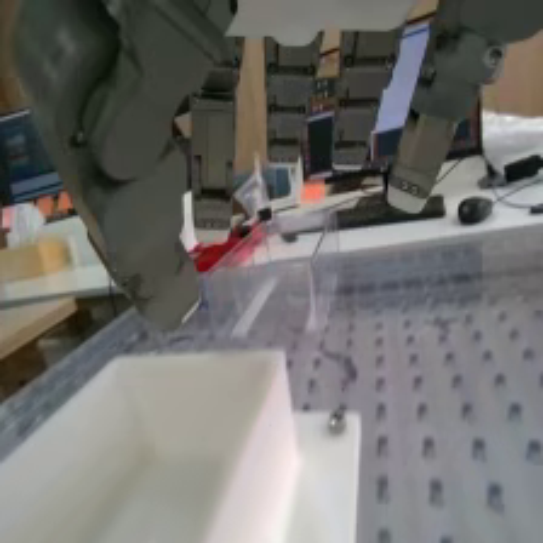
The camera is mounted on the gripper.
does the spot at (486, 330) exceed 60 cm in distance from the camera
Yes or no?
no

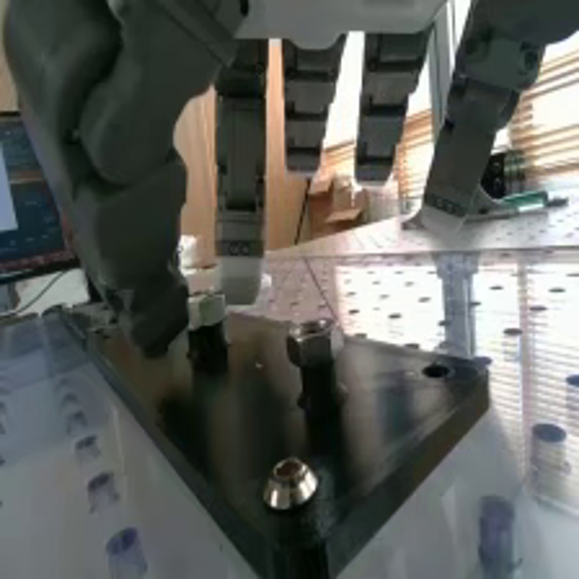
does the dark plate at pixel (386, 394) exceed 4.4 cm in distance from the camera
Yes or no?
yes

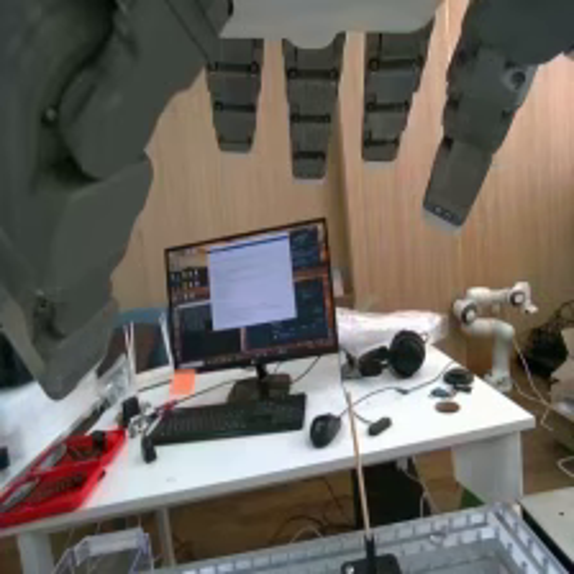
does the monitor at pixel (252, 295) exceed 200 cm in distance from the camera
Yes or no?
no

